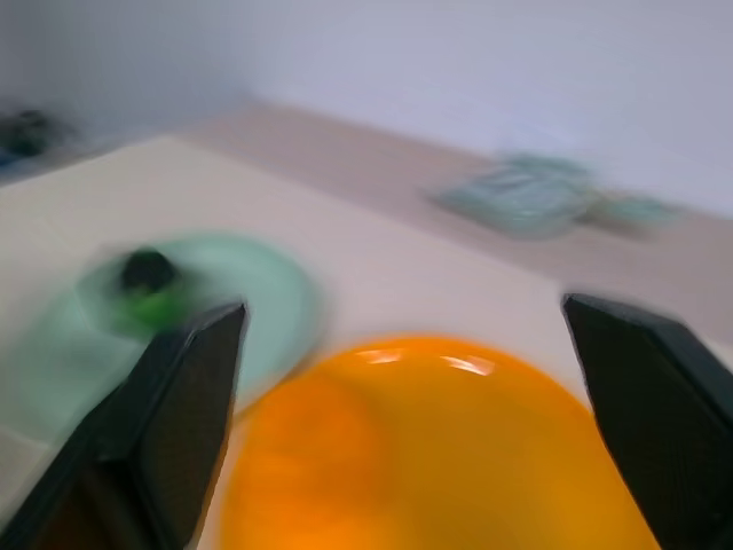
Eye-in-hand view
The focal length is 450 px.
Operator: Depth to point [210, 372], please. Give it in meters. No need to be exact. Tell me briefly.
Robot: The camera sees point [210, 372] at a depth of 0.08 m.
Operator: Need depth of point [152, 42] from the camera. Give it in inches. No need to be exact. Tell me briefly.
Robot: Relative to the camera, point [152, 42] sits at a depth of 34 in.
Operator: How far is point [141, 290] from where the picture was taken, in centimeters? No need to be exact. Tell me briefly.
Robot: The depth of point [141, 290] is 29 cm.
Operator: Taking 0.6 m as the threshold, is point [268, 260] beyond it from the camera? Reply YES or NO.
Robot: NO
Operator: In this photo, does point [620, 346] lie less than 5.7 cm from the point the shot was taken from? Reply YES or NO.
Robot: NO
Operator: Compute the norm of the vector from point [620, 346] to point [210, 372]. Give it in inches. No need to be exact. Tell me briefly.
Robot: A straight line from point [620, 346] to point [210, 372] would be 3 in long.
